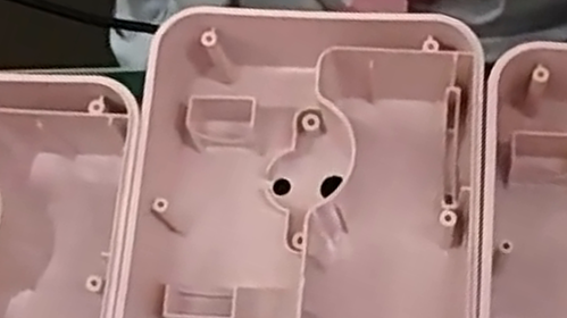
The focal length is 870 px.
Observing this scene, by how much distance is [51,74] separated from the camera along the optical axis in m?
0.27

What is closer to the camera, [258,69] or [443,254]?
[443,254]

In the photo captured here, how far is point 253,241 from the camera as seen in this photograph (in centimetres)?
27.9

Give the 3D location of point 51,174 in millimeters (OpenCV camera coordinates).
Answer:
(-76, 5, 296)

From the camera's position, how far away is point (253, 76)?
295 mm

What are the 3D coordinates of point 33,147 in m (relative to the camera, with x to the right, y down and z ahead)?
(-0.082, -0.004, 0.296)

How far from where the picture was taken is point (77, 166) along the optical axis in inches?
11.56

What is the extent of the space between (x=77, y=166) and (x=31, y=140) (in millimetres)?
18

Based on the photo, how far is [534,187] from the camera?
0.904 ft

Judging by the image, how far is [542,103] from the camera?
0.28 m

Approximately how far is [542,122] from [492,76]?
0.04 meters

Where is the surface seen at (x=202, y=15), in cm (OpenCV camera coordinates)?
(-2.4, -4.3, 26.8)

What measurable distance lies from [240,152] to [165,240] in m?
0.04

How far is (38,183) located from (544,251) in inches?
6.60

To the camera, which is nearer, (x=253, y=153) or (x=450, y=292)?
(x=450, y=292)

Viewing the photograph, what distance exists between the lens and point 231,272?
0.28 m

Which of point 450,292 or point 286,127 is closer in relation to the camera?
point 450,292

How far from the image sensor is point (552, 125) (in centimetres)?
27.6

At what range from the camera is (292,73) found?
0.29 meters

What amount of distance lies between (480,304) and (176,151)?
115mm
